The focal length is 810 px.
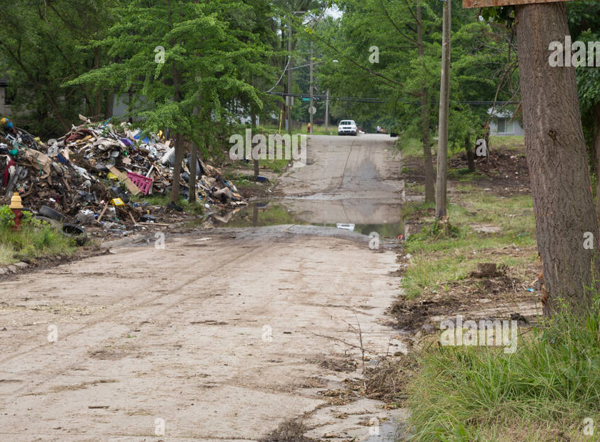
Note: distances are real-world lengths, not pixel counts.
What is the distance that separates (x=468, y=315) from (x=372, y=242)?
39.3ft

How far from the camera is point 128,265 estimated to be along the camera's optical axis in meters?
17.0

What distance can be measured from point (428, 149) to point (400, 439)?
28256 mm

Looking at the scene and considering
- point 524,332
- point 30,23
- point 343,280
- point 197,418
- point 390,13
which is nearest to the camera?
point 197,418

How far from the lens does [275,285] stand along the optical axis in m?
14.7

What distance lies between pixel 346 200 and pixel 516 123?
38.0 meters

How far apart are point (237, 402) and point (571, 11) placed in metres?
16.6

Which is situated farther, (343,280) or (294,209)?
(294,209)

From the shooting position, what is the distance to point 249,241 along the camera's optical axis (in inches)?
890

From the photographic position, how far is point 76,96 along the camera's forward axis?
154 feet

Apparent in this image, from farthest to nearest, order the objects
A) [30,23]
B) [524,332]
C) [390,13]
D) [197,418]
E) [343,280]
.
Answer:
[390,13] → [30,23] → [343,280] → [524,332] → [197,418]

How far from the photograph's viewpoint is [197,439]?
19.4ft

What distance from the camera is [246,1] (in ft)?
111

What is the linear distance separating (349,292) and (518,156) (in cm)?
3849

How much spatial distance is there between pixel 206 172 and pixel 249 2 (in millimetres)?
9293

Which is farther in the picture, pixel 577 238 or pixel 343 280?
pixel 343 280

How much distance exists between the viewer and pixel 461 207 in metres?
32.1

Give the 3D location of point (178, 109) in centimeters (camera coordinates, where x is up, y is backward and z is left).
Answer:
(379, -2700, 413)

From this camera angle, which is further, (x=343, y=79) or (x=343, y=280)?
(x=343, y=79)

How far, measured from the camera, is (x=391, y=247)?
22099mm

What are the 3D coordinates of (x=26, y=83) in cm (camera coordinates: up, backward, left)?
(791, -4548, 1574)

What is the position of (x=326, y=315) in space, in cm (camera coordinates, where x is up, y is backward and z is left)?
(-137, -1175, -37)

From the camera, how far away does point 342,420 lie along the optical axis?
6.67 m
